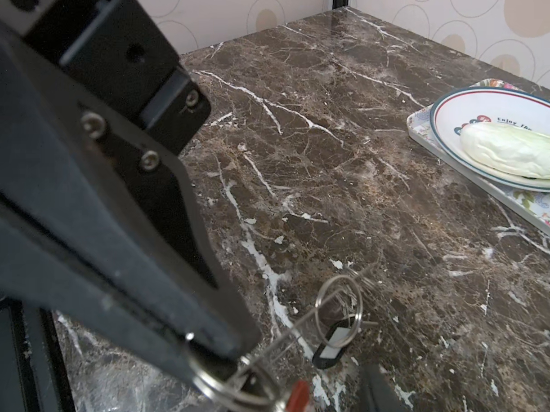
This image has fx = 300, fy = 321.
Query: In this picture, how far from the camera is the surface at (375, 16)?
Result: 0.68 metres
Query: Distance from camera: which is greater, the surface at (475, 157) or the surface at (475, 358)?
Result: the surface at (475, 157)
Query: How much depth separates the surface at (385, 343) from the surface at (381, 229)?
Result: 0.07 metres
